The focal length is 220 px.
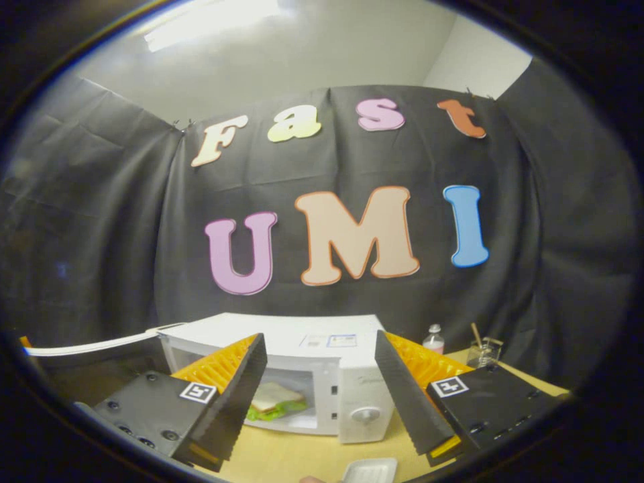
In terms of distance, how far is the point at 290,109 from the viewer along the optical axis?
0.813 metres

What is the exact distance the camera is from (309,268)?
650mm

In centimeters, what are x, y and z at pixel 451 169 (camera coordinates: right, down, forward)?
(48.3, -30.6, 65.2)

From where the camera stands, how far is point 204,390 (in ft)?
0.194

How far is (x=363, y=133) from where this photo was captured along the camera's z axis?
72.7 centimetres

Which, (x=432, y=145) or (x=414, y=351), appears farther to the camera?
(x=432, y=145)

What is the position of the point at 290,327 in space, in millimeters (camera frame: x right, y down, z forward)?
(-65, 205, 417)

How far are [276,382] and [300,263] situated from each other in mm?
400

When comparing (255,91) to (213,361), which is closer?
(213,361)

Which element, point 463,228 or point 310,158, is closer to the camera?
point 463,228

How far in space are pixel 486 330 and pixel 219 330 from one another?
2.775 ft

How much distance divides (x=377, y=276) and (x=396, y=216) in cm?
22.2

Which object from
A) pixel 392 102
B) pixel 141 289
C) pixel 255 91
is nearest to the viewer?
pixel 141 289

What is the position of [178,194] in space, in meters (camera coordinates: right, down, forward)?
(-0.643, -0.244, 0.793)

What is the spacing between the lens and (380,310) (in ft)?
2.001

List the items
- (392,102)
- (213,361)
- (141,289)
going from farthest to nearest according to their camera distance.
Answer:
1. (392,102)
2. (141,289)
3. (213,361)

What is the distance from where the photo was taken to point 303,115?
788 millimetres

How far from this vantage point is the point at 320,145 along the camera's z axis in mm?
735

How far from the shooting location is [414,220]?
0.637 meters

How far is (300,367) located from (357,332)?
157mm

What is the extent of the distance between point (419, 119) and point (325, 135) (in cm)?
41.9

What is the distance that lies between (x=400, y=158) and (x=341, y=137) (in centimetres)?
24.3

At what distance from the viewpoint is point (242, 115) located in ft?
2.826
